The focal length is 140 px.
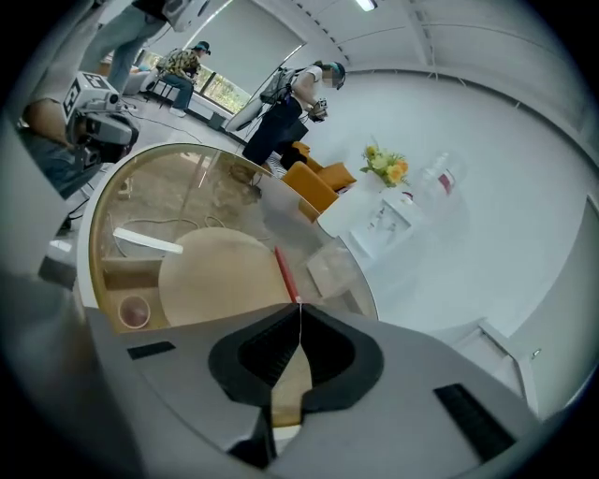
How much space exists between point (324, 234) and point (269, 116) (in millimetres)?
1275

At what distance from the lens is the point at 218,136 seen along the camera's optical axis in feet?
6.21

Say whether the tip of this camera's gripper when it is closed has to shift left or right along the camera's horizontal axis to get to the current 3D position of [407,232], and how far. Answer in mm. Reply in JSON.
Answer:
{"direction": "right", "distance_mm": 591}

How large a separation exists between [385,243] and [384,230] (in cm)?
7.9

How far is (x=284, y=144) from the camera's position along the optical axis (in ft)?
6.12

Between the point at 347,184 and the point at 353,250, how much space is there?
742 millimetres

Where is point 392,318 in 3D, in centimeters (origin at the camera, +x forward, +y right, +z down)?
(81.3, 64.3, 58.9)

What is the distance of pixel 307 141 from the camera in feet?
7.00

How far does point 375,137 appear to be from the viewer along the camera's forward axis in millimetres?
1266

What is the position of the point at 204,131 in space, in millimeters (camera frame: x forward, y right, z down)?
(1621, -1461, -1568)

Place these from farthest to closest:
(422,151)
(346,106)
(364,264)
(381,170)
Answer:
(346,106) → (422,151) → (364,264) → (381,170)

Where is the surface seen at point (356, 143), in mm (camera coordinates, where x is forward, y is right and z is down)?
(1432, 641, -1065)

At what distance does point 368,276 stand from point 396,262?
23.8cm

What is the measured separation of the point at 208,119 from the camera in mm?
1882

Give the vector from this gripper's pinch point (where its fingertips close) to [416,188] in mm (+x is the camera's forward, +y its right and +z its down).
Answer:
(614, 722, -342)

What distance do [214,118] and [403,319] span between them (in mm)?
3629

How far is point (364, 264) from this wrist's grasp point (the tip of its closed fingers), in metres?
0.80

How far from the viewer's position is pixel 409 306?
76.4cm

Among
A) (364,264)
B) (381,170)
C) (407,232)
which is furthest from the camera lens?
(364,264)

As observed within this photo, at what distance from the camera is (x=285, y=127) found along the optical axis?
115.5 cm

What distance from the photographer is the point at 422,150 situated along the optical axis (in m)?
0.91

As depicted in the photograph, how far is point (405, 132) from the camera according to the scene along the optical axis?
1.04 meters

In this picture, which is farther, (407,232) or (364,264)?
(364,264)

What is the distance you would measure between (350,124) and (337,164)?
2.514 ft

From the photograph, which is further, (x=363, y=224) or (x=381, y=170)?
(x=363, y=224)

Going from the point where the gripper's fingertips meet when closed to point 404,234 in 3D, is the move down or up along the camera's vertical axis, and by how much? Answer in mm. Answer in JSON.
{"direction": "up", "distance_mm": 56}
